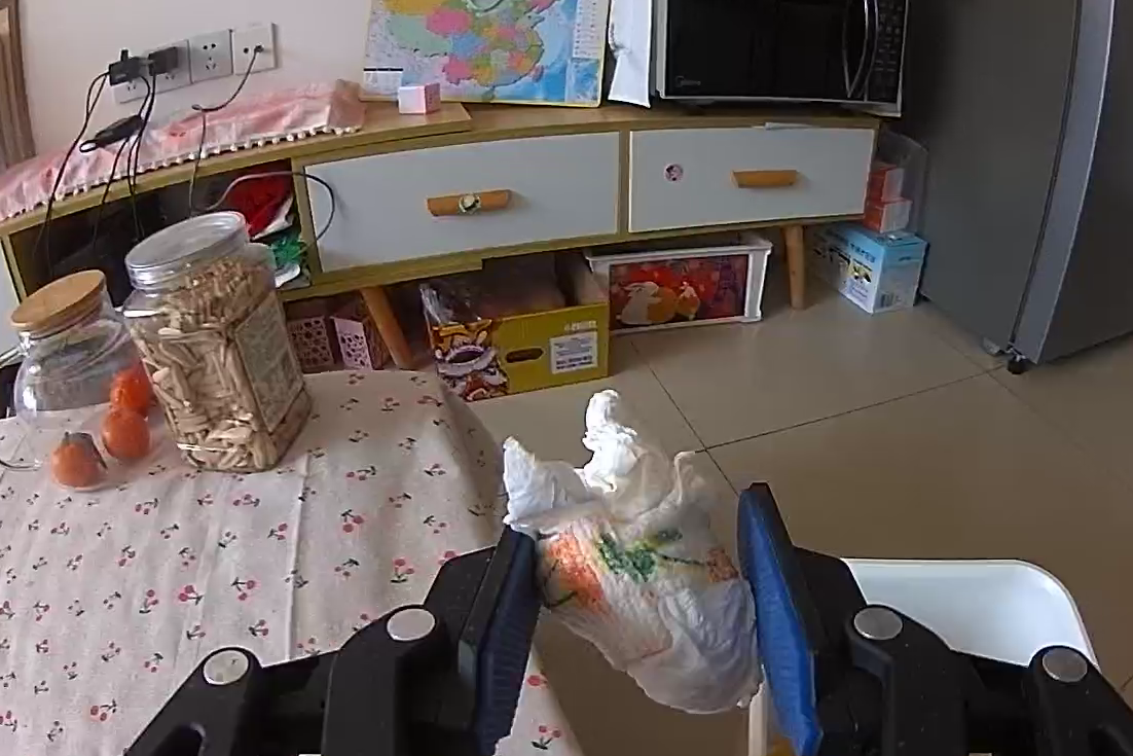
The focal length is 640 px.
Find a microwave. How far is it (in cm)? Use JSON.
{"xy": [769, 25], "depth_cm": 85.4}
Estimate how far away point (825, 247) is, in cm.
132.2
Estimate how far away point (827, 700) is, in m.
0.066
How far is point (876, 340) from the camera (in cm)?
114.0
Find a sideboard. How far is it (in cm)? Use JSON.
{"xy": [555, 185], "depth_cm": 91.4}
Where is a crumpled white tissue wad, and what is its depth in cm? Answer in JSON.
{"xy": [646, 574], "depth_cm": 9.1}
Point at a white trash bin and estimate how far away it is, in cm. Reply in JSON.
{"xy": [966, 597], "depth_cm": 36.7}
